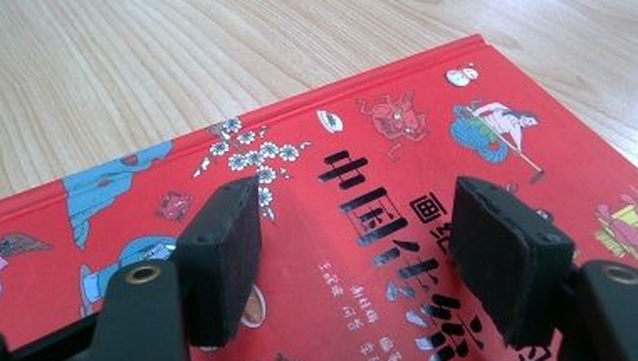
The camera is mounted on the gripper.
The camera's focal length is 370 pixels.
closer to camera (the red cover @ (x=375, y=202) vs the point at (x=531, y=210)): the point at (x=531, y=210)
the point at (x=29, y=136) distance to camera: 0.149 meters
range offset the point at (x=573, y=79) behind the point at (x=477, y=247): 0.083 meters
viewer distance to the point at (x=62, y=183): 0.123 meters
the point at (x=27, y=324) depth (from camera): 0.097 meters
